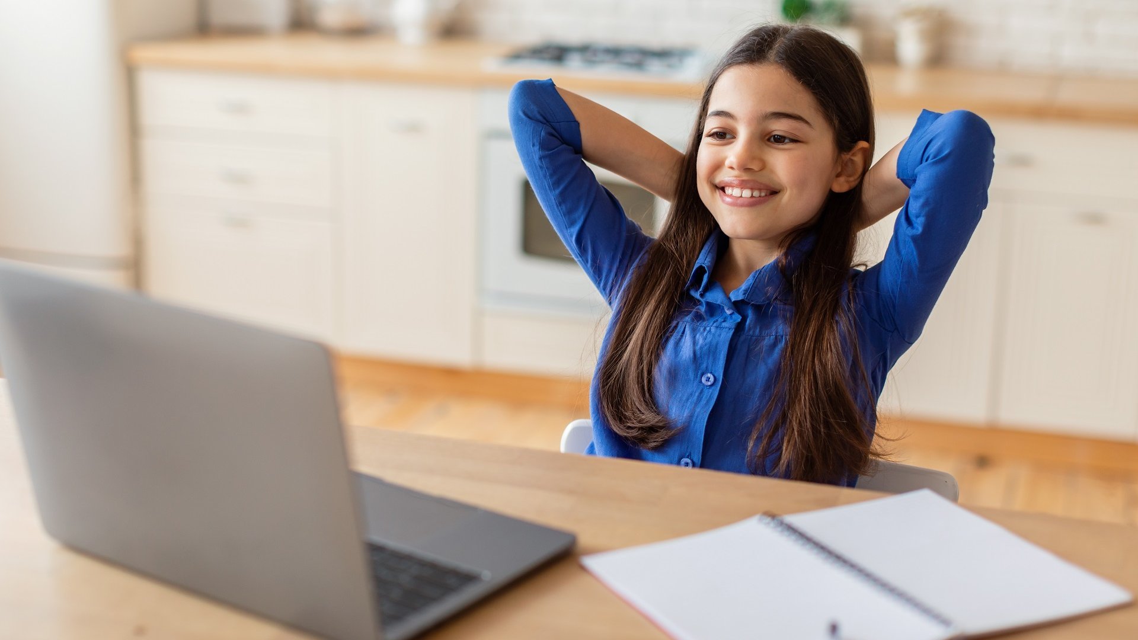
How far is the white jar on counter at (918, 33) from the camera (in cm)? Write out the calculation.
Endpoints: (918, 5), (918, 68)
Physical span ≈ 16.2 cm
Apparent span = 68 − 5 = 63 px
Focal length ≈ 1210 px
Distance = focal length × physical span ÷ apparent span = 1210 × 16.2 ÷ 63 = 311.1 cm
